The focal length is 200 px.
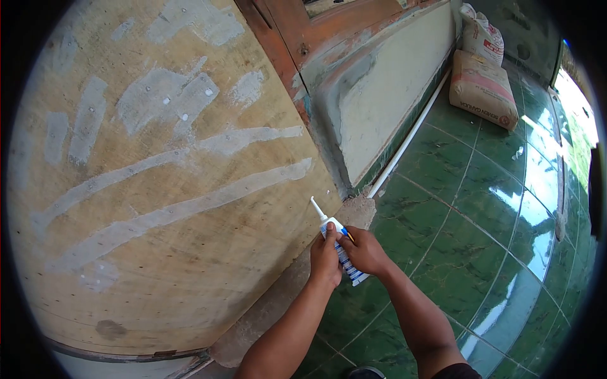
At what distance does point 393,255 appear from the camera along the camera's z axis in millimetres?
557

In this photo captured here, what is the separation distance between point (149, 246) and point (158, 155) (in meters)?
0.140

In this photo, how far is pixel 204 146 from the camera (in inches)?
8.43

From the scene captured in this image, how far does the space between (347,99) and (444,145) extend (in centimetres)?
54.8

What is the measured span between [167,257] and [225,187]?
0.514 feet

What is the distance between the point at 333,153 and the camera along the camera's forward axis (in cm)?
45.5

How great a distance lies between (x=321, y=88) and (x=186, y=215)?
0.975 feet

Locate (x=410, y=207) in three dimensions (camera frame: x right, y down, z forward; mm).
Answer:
(356, 53, 587)

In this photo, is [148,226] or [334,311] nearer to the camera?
[148,226]

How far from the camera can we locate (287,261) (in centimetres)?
58.4

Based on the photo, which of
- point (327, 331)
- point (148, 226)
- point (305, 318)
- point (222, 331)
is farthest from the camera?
point (222, 331)

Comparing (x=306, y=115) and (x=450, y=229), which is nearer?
(x=306, y=115)

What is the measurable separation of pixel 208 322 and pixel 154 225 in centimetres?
43.2

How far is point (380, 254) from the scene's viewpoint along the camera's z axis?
353 millimetres

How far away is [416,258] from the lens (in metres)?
0.519

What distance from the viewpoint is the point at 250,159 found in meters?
0.282

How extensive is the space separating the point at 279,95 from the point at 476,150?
2.626 feet

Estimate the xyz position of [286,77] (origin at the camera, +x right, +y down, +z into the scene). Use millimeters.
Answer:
(-27, -170, 255)

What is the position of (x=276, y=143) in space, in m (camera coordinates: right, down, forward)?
(-0.045, -0.077, 0.299)

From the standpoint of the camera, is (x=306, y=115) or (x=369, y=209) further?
(x=369, y=209)

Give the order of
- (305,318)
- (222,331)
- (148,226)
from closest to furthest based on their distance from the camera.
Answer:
1. (148,226)
2. (305,318)
3. (222,331)

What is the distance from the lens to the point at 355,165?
52.2 centimetres

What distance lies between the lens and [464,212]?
502mm
